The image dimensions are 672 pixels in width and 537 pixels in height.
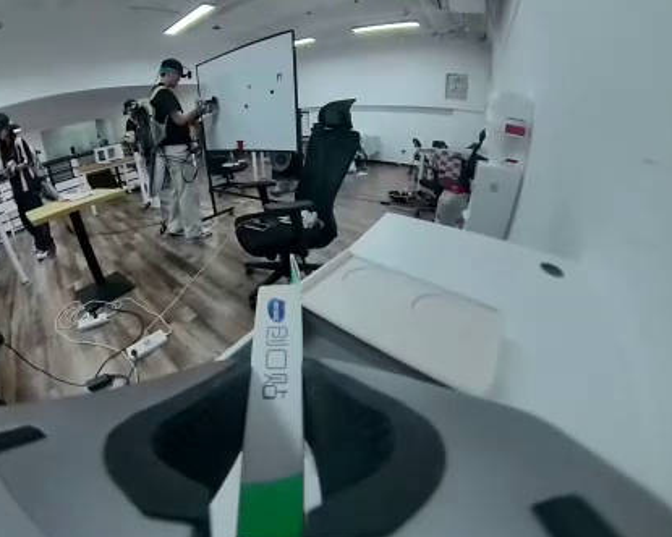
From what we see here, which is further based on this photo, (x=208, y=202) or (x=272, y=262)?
(x=208, y=202)

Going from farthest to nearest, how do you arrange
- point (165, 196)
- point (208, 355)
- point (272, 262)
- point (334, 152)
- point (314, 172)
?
point (165, 196)
point (272, 262)
point (314, 172)
point (334, 152)
point (208, 355)

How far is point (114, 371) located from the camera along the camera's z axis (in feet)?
2.858

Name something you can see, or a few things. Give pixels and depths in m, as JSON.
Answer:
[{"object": "whiteboard", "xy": [255, 91], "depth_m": 1.534}, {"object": "lid", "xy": [416, 314], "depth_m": 0.298}, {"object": "bandage box", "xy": [282, 374], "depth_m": 0.101}]

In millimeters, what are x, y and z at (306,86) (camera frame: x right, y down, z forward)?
(-549, -4636, 5236)

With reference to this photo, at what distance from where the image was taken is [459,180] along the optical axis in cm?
227.8

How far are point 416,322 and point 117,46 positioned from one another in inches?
222.94

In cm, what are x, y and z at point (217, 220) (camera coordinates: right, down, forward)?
(-133.1, -53.5, 250.8)

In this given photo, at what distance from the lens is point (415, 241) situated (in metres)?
0.638

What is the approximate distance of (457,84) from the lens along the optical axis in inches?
162.30

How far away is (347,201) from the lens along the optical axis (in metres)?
3.263

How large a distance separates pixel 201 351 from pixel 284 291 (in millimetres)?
1249

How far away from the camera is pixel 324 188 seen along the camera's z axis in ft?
4.312

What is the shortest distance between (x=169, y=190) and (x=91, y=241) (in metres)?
1.281

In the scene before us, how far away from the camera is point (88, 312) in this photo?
106.6 centimetres

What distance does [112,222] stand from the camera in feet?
7.654

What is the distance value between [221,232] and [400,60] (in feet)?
17.229

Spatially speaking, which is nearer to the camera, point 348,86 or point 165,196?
point 165,196
